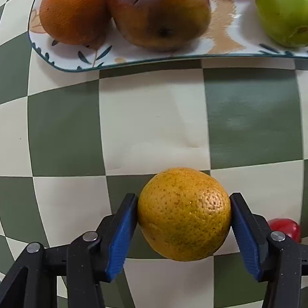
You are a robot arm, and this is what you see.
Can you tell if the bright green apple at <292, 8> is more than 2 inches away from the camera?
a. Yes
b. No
a. Yes
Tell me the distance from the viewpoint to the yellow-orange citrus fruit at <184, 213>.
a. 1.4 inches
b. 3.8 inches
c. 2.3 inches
b. 3.8 inches
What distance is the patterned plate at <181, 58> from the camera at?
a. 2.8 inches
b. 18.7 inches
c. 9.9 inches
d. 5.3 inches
d. 5.3 inches
